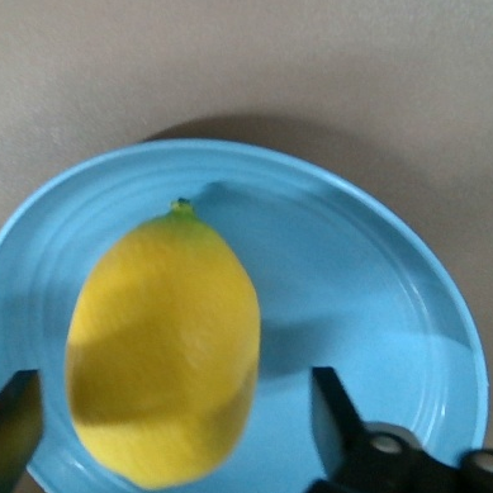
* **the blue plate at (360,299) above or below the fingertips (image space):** above
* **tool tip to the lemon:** 1 inch
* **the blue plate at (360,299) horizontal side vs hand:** right
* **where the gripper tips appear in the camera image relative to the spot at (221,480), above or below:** above
